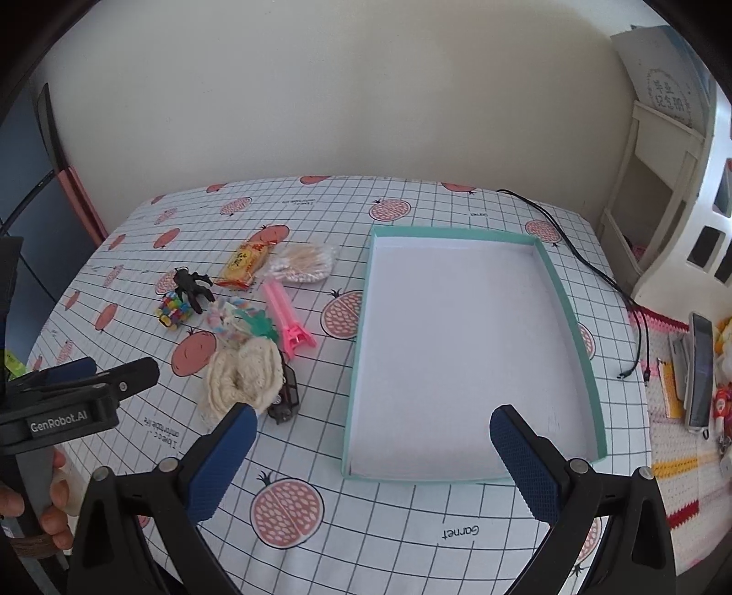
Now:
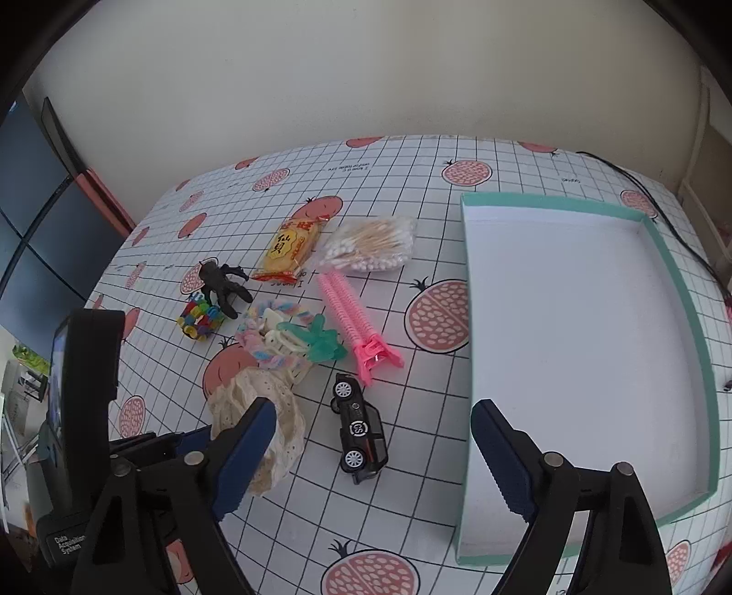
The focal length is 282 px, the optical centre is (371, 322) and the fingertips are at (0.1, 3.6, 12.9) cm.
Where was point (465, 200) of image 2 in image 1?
[377, 233]
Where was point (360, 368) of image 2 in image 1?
[285, 345]
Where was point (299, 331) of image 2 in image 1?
[247, 317]
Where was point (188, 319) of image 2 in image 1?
[165, 310]
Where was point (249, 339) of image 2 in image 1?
[212, 320]
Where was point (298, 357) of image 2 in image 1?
[244, 335]
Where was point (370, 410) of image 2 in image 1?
[288, 369]
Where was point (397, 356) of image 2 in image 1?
[312, 339]
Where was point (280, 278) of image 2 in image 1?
[236, 285]
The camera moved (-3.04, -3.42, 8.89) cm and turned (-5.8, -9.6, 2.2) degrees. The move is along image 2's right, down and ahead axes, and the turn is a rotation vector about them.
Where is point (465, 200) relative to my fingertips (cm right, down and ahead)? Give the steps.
Same point in image 1: (377, 233)
Lens distortion: too large to triangulate
Depth by eye ≈ 24.0 cm
Right of the camera ≈ 9.0 cm
Down from the camera ≈ -11.6 cm
Offset = (right, down, depth) - fingertips = (9.0, -11.6, 24.0) - (0.1, 3.6, 12.9) = (8.9, -15.2, 11.1) cm
If I closed now, would that point be between the fingertips? no
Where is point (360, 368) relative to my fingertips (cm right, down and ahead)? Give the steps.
Same point in image 1: (285, 345)
Lens distortion: small
Without the rotation = (285, 345) rotated by (5.8, 9.6, -2.2) degrees = (335, 318)
Disparity in y = 318 - 368 = -50 px
Pixels from centre = 318 - 322 = -4 px
Depth = (focal length × move down - pixels from centre × move ahead) / disparity = (282 × (-3.42) - (-4) × 8.89) / (-50) = (-964.44 - (-35.56)) / (-50) = -928.88 / (-50) = 18.6 cm
Right of the camera = (x - centre x) × depth / focal length = (360 - 371) × 18.6 / 282 = -0.7 cm
Down from the camera = (y - centre y) × depth / focal length = (368 - 322) × 18.6 / 282 = 3.0 cm
Offset = (right, down, depth) - fingertips = (-0.7, 3.0, 18.6) - (0.1, 3.6, 12.9) = (-0.8, -0.6, 5.7) cm
If I closed now, would that point be between the fingertips? no
